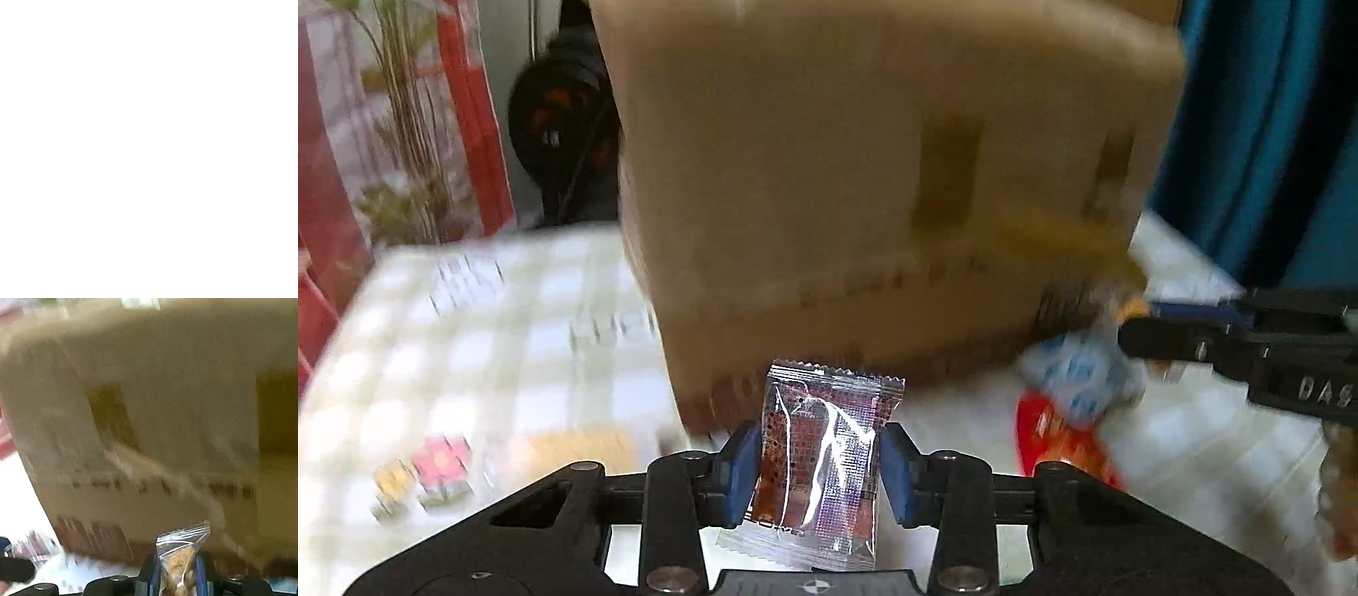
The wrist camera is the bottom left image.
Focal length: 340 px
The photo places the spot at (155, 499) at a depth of twenty-six centimetres.
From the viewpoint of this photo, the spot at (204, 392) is twenty centimetres away.
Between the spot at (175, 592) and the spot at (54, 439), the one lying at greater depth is the spot at (54, 439).
